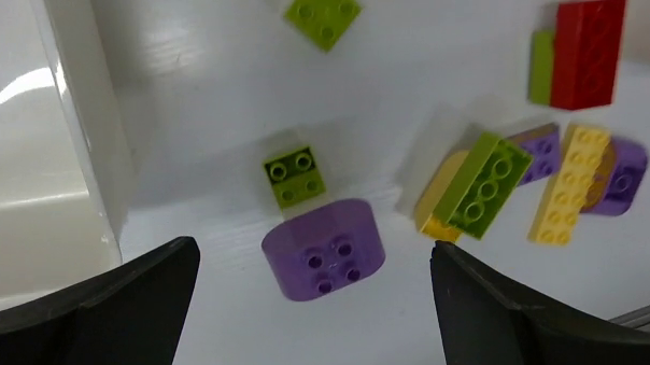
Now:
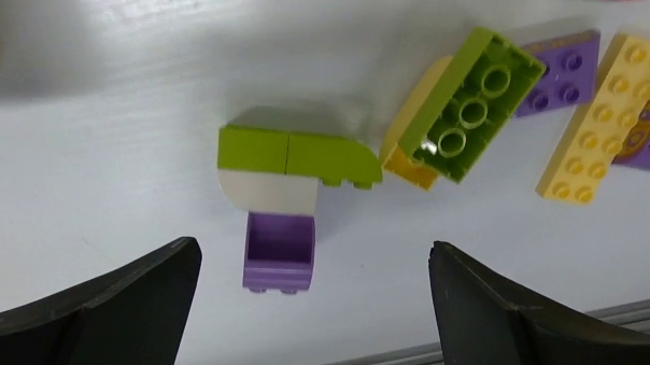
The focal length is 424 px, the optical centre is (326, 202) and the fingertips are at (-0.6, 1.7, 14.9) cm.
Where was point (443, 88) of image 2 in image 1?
[465, 175]
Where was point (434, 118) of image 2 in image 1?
[462, 196]
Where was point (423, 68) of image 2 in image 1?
[443, 158]
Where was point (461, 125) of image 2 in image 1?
[479, 199]
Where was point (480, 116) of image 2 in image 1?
[492, 192]
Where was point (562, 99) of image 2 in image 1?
[541, 173]
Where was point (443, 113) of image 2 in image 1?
[469, 192]
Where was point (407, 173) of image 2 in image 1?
[439, 234]
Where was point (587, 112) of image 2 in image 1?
[557, 178]
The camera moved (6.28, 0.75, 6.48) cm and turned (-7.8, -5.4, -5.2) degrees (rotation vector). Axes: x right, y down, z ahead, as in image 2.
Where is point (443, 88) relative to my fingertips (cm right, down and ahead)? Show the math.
In image 1: (465, 175)
Lens distortion: small
With the camera's turn undone = (465, 175) rotated by (7.8, 5.4, 5.2) degrees = (518, 130)
Parallax in x = 518 - 443 = 75 px
Pixels from centre = 518 - 326 = 192 px
Depth = (focal length × move right - pixels from centre × move ahead) / parallax = (424 × 6.28 - 192 × 6.48) / 75 = (2662.72 - 1244.16) / 75 = 1418.56 / 75 = 18.9 cm
Right of the camera = (x - centre x) × depth / focal length = (443 - 326) × 18.9 / 424 = 5.2 cm
Down from the camera = (y - centre y) × depth / focal length = (88 - 202) × 18.9 / 424 = -5.1 cm
Offset = (right, down, depth) - fingertips = (5.2, -5.1, 18.9) - (-0.6, 1.7, 14.9) = (5.8, -6.8, 4.0) cm
Is that point where the fingertips would close? no
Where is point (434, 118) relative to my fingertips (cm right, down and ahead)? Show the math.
In image 1: (462, 196)
Lens distortion: small
With the camera's turn undone = (462, 196) rotated by (7.8, 5.4, 5.2) degrees = (512, 151)
Parallax in x = 512 - 434 = 78 px
Pixels from centre = 512 - 326 = 186 px
Depth = (focal length × move right - pixels from centre × move ahead) / parallax = (424 × 6.28 - 186 × 6.48) / 78 = (2662.72 - 1205.28) / 78 = 1457.44 / 78 = 18.7 cm
Right of the camera = (x - centre x) × depth / focal length = (434 - 326) × 18.7 / 424 = 4.8 cm
Down from the camera = (y - centre y) × depth / focal length = (118 - 202) × 18.7 / 424 = -3.7 cm
Offset = (right, down, depth) - fingertips = (4.8, -3.7, 18.7) - (-0.6, 1.7, 14.9) = (5.4, -5.4, 3.8) cm
Is that point where the fingertips would close? no
